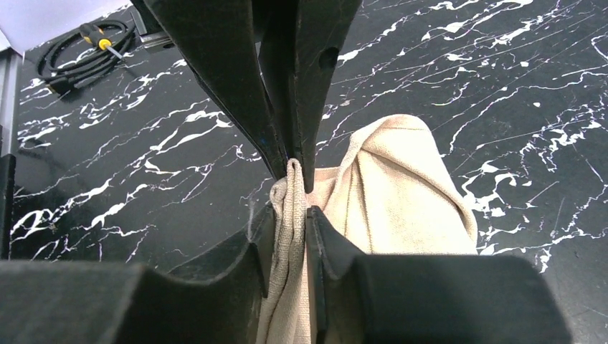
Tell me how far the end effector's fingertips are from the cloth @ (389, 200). 7.4 centimeters
